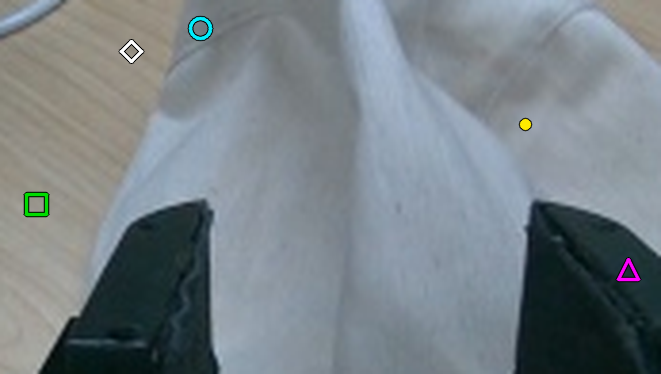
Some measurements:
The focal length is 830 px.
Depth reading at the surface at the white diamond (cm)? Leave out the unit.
31.0
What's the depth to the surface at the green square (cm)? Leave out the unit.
26.6
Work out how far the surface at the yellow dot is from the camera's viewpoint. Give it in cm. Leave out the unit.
25.0
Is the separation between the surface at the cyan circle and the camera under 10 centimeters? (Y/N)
N
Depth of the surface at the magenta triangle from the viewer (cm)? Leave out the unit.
8.6
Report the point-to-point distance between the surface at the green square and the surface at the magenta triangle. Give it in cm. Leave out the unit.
22.0
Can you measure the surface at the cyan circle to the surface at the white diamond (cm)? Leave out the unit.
7.9
